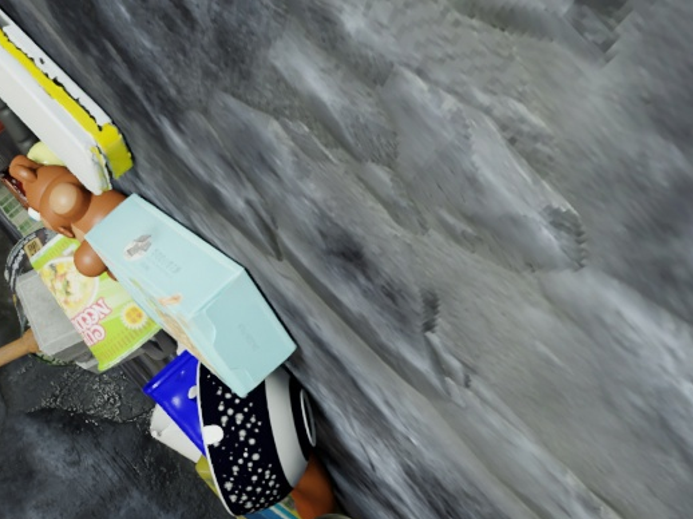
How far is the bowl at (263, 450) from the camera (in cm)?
88.3
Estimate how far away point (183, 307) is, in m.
0.790
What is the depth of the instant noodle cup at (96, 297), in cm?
100.5
